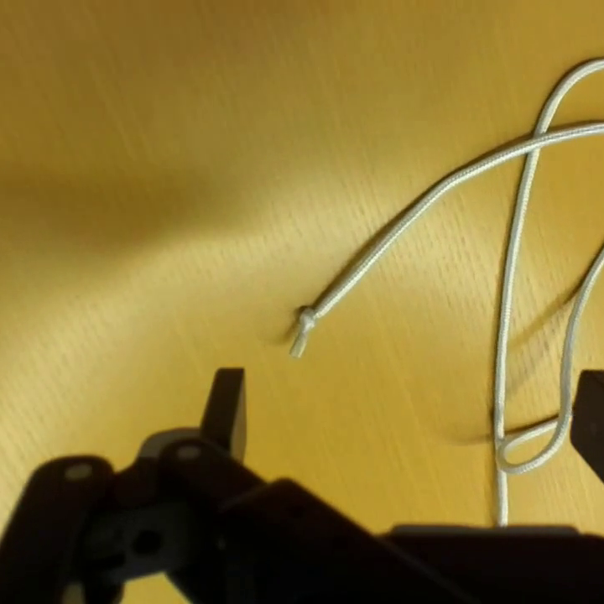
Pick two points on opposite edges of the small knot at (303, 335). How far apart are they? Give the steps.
Real size ~ 2.9 cm
Endpoints: (298, 357), (310, 307)
Size in pixels = sqrt((310 - 298)**2 + (357 - 307)**2) = 51 px
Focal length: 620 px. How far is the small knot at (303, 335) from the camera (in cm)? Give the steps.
Distance from the camera = focal length * real size / size in pixels = 620 * 2.9 / 51 = 35.3 cm
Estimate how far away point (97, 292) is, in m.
0.32
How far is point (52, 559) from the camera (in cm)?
8.6
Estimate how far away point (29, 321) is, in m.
0.31
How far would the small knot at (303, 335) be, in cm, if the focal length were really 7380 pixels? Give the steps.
Distance from the camera = focal length * real size / size in pixels = 7380 * 2.9 / 51 = 419.6 cm
